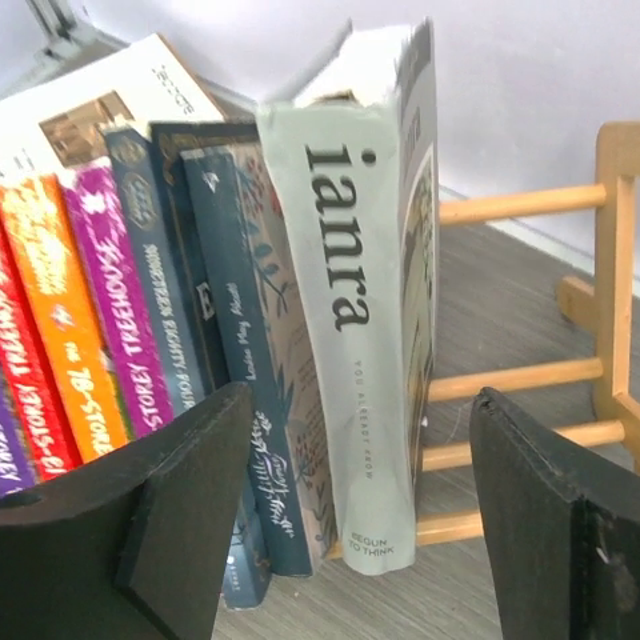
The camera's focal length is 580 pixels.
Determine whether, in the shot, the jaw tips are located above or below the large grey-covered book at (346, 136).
below
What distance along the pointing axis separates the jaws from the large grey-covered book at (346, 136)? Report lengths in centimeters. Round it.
7 cm
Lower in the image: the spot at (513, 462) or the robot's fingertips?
the spot at (513, 462)
